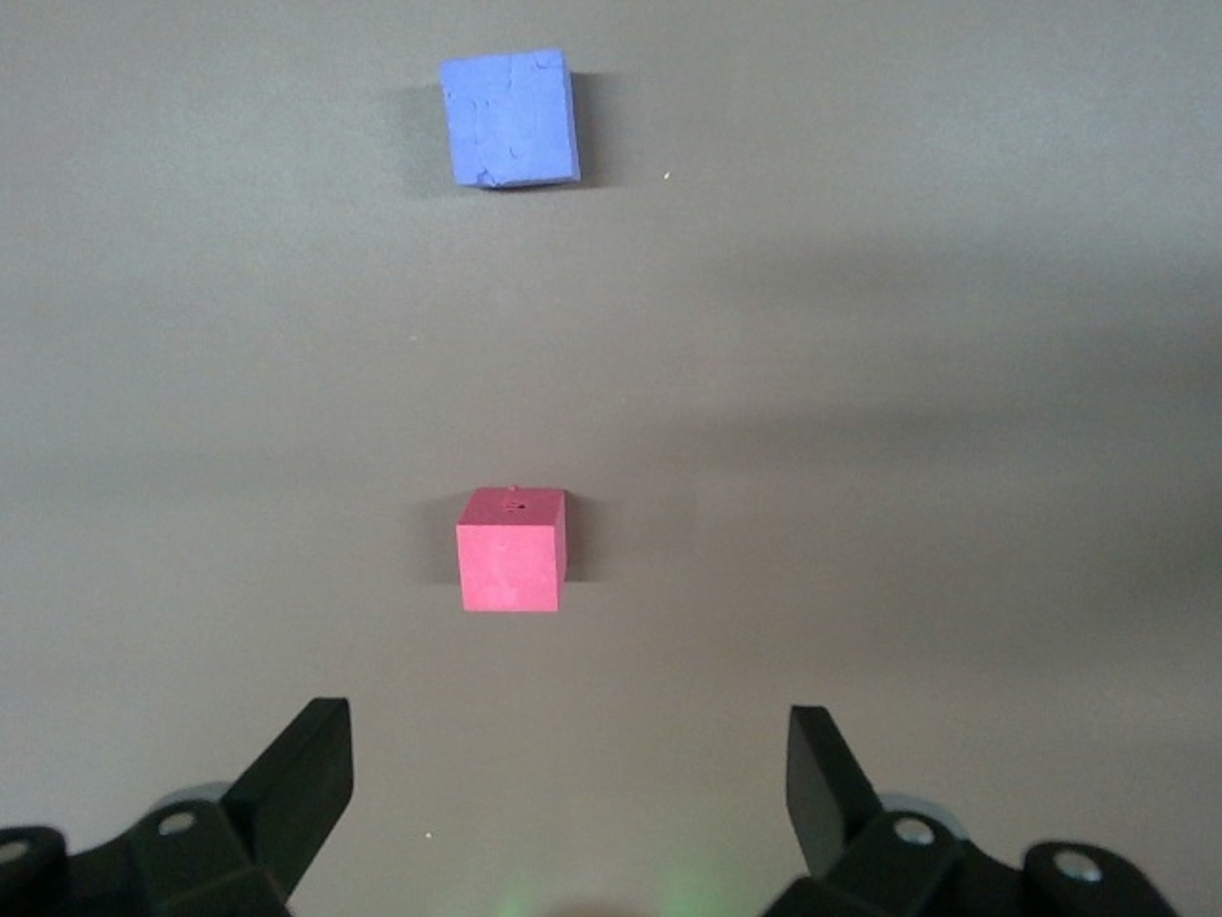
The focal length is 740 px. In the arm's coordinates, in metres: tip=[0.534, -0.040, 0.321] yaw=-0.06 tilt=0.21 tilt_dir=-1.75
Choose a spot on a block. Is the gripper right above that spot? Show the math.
Block: at (506, 100)
Spot straight below the gripper: (611, 414)
Error right in the picture ≈ -0.046 m
Error up in the picture ≈ 0.176 m
Picture right, in the arm's axes = (cos(yaw), sin(yaw)) = (cos(-0.06), sin(-0.06)) = (0.998, -0.060)
Picture up, in the arm's axes = (-sin(yaw), cos(yaw)) = (0.060, 0.998)
Move = error right × picture right + error up × picture up = -0.046 × (0.998, -0.060) + 0.176 × (0.060, 0.998) = (-0.035, 0.178) m
Target = tip + move = (0.534, -0.040) + (-0.035, 0.178) = (0.499, 0.138) m
Distance to move = √((-0.035)² + 0.178²) = 0.181 m
Lined up (within 0.02 m)? 0.181 ≥ 0.02, so no
